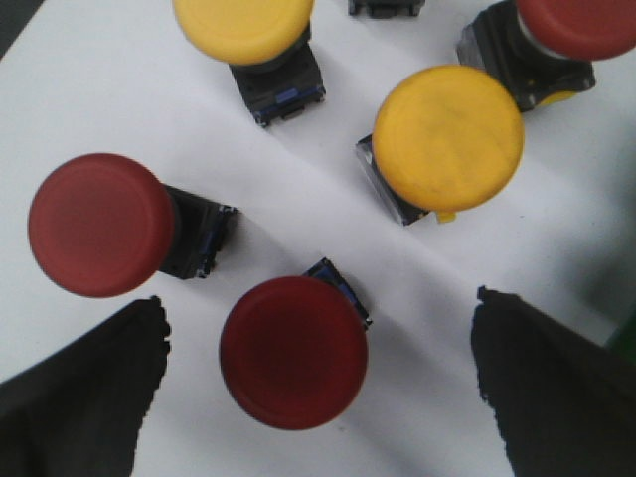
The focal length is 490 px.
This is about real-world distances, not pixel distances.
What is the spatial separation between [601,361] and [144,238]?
0.340 ft

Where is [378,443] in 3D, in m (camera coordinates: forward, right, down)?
(0.194, 0.023, 0.090)

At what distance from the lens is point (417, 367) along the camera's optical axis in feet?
0.639

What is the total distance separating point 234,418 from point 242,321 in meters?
0.091

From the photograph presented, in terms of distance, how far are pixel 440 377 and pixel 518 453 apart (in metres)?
0.100

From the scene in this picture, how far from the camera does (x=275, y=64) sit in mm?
152

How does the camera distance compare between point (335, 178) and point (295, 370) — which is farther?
point (335, 178)

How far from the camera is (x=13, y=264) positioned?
0.672ft

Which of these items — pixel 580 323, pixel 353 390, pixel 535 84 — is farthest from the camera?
pixel 580 323

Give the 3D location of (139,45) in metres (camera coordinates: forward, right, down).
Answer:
(0.207, -0.076, -0.072)

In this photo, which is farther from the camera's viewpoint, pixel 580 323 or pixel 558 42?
pixel 580 323

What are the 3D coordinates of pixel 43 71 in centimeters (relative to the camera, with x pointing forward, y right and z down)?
(20.8, -11.7, -6.2)

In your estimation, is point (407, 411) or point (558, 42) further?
point (407, 411)

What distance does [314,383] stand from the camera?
0.402 feet

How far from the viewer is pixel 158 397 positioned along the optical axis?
0.653 feet

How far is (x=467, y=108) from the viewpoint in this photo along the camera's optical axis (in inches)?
4.89

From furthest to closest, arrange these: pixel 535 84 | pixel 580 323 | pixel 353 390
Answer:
1. pixel 580 323
2. pixel 535 84
3. pixel 353 390

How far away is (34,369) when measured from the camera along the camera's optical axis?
7.5 centimetres

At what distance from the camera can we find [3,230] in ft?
0.676

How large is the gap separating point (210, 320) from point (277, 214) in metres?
0.051

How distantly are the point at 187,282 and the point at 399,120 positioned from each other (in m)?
0.119

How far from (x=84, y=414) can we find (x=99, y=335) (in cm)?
1.4

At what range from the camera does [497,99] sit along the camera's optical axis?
124 mm
